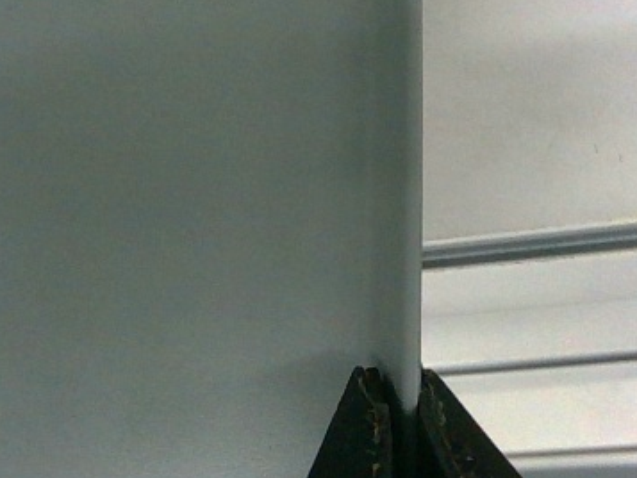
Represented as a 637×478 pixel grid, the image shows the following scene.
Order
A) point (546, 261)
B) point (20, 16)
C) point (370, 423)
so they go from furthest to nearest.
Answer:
point (546, 261) → point (20, 16) → point (370, 423)

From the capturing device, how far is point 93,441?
0.114 metres

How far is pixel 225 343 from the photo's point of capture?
113mm

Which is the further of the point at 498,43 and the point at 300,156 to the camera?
the point at 498,43

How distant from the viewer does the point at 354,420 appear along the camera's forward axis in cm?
8.5

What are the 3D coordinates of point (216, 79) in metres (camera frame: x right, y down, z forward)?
(-0.018, -0.028, 0.124)

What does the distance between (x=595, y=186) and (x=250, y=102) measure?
0.144 m

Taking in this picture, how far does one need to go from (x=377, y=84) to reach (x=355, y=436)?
2.28 inches

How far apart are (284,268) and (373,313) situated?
0.019m

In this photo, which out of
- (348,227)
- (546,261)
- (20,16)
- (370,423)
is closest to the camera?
(370,423)

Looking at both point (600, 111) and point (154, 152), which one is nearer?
point (154, 152)

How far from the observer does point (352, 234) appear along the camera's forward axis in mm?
110

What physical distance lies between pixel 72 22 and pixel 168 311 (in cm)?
6.0

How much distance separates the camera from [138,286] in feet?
0.388

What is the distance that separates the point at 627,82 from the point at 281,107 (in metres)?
0.164

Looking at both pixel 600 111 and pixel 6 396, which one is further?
pixel 600 111

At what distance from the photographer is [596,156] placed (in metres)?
0.230

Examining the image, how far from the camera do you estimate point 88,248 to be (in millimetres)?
122

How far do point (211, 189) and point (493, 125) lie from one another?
0.485 ft

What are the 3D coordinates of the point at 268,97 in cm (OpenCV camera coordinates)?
(-0.8, -2.4, 12.2)

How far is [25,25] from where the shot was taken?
0.451ft

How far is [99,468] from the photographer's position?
113 millimetres

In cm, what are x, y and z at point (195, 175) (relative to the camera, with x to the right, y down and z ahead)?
(-2.1, -1.1, 12.1)
